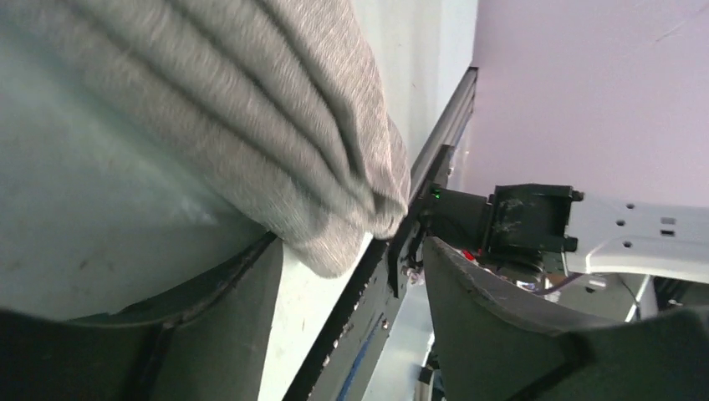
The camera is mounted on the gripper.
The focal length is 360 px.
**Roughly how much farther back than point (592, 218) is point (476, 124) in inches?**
13.8 in

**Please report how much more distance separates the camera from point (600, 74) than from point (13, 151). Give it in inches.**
18.1 in

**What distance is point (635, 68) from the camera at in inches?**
19.9 in

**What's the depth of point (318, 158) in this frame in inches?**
4.9 in

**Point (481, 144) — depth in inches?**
26.7 in

